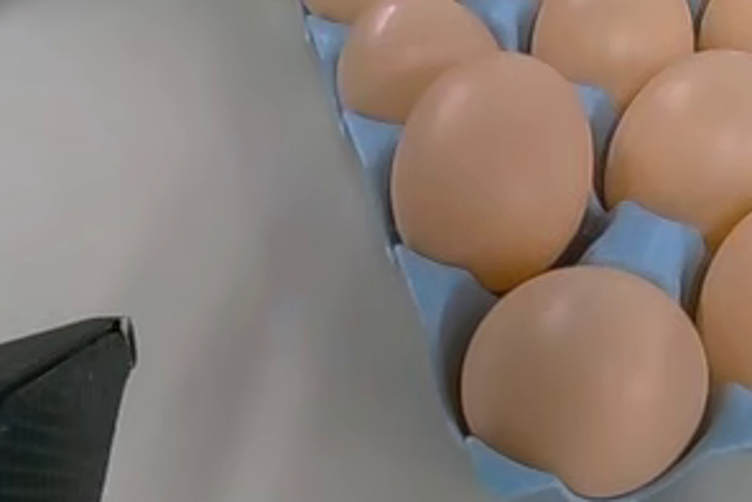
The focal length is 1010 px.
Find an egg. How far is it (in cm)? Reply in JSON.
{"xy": [585, 368], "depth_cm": 16.5}
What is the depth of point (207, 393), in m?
0.209
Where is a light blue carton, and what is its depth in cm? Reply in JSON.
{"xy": [630, 240], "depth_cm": 19.8}
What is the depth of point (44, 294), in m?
0.228
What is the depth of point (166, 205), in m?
0.254
